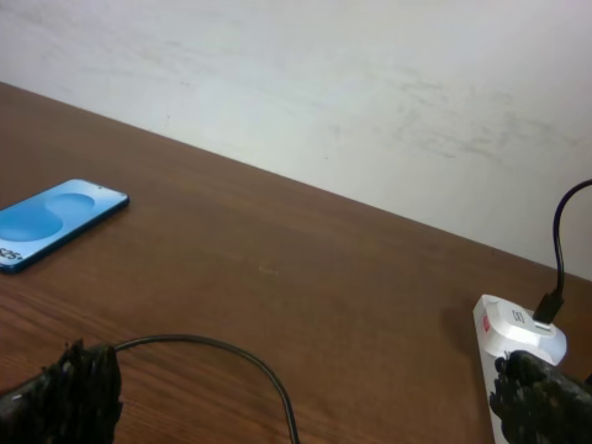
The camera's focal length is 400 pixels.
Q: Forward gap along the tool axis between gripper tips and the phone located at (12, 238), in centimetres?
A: 23.5 cm from the fingertips.
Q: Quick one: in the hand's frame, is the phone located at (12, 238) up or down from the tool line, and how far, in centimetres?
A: It's 8.7 cm down in the gripper's frame.
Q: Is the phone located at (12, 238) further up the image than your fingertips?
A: Yes.
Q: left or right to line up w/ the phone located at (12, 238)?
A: Left, no doubt.
